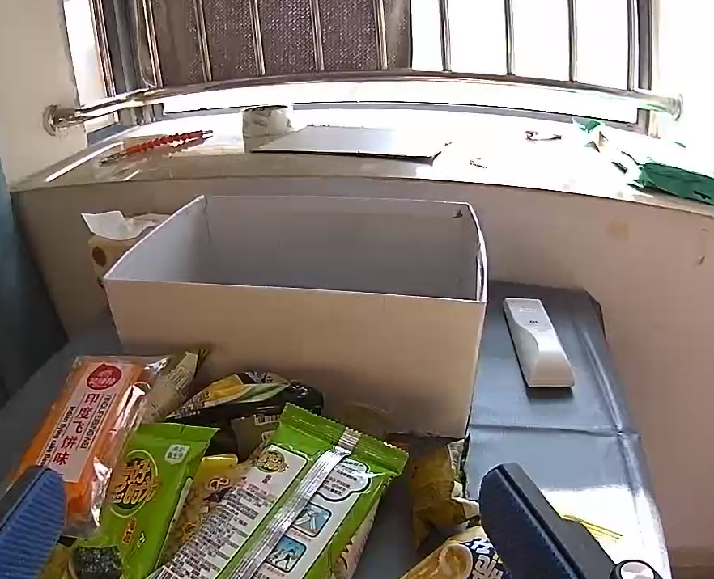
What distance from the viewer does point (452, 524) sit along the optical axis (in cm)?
27.8

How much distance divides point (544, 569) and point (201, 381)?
1.131 feet

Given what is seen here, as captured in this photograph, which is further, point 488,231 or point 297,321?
point 488,231

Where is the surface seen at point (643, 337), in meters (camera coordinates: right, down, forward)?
(0.392, 0.056, 0.594)

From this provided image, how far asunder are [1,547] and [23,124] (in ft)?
3.103

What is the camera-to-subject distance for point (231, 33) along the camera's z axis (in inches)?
37.14

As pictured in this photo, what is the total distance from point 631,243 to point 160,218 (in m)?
0.586

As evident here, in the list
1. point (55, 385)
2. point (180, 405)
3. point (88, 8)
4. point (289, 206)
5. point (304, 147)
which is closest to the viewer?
point (180, 405)

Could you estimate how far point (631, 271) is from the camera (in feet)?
1.843

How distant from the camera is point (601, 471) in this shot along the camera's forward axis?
0.329 m

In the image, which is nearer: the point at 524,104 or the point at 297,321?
the point at 297,321

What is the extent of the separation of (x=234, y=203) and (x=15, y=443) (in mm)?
334

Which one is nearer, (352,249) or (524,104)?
(352,249)

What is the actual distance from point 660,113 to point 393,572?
1047 mm

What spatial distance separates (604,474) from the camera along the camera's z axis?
0.327 m

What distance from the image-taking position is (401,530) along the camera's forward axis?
0.294 meters

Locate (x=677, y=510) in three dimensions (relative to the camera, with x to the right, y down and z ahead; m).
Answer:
(0.615, 0.379, 0.714)

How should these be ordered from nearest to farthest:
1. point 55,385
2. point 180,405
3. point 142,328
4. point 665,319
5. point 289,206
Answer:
point 180,405 → point 142,328 → point 55,385 → point 289,206 → point 665,319

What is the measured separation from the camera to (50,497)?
0.281 feet

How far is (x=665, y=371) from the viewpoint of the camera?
0.607 meters

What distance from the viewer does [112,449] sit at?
0.845ft

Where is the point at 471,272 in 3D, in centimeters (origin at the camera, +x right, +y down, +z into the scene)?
(10.4, -1.6, 44.3)

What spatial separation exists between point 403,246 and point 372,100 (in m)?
0.674
